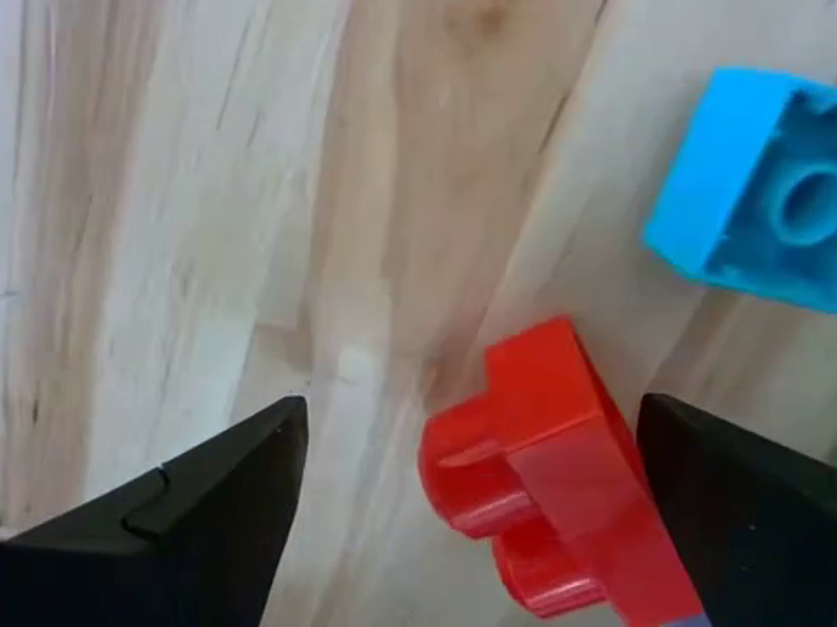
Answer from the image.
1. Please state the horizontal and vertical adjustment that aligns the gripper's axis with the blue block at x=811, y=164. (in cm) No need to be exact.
Right 5 centimetres; up 5 centimetres
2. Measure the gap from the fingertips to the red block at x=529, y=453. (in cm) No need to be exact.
~2 centimetres
